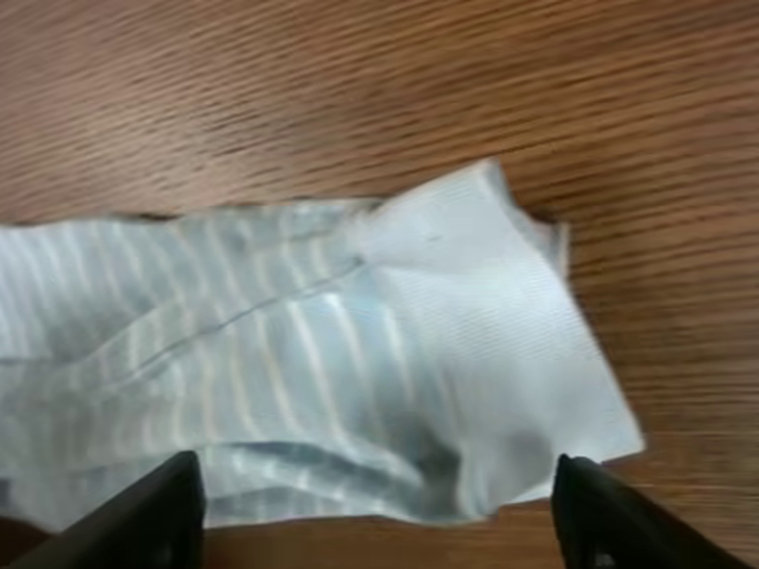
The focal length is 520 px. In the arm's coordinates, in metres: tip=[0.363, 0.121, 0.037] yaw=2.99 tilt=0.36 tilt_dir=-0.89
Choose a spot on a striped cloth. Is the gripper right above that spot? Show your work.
Striped cloth: at (336, 343)
Where the gripper would land: (434, 395)
Gap right in the image ~ -0.026 m
Gap up in the image ~ 0.011 m
Image right, in the arm's axes = (cos(yaw), sin(yaw)) = (cos(2.99), sin(2.99)) = (-0.989, 0.151)
Image up, in the arm's axes = (-sin(yaw), cos(yaw)) = (-0.151, -0.989)
Move = gap right * image right + gap up * image up = -0.026 * (-0.989, 0.151) + 0.011 * (-0.151, -0.989) = (0.024, -0.015) m
Target = tip + move = (0.363, 0.121) + (0.024, -0.015) = (0.387, 0.106) m
Distance to move = sqrt(0.024**2 + (-0.015)**2) = 0.028 m
Lined up (within 0.02 m)? 0.028 >= 0.02, so no
